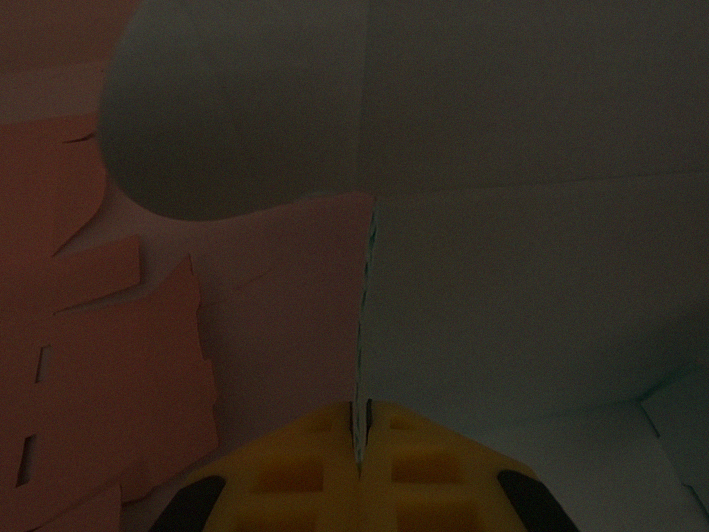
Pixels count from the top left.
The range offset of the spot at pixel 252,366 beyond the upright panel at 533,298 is 0.095 meters.
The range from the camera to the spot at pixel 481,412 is 0.168 meters.
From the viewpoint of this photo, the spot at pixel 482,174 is 0.075 meters away.
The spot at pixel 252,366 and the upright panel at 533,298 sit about 0.140 meters from each other.
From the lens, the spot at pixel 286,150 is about 0.064 meters away.
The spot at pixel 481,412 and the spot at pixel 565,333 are 0.054 meters apart.
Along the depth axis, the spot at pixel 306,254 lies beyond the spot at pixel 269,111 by 0.193 meters.
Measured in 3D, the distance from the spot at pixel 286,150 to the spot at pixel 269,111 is 0.006 meters.
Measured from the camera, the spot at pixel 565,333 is 0.132 meters away.
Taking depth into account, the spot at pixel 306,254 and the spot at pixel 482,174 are 0.184 meters apart.
